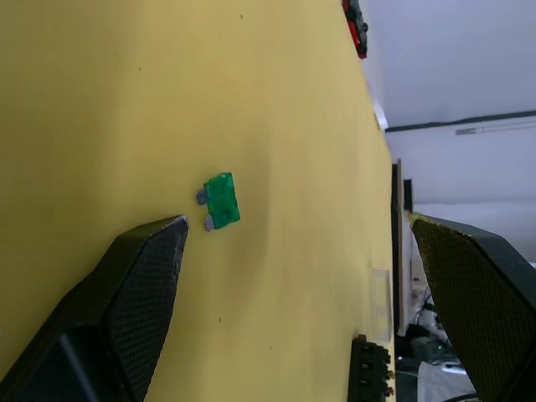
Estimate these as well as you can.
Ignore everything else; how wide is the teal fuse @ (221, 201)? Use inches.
0.5 inches
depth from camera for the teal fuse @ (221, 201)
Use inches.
4.6 inches
